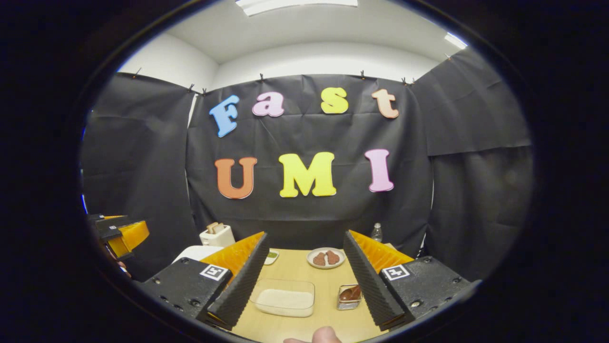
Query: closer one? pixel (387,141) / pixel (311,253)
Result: Pixel (311,253) is closer.
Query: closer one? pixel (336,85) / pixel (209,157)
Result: Pixel (209,157) is closer.
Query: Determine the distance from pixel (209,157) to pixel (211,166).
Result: Looks like 6.9 centimetres.
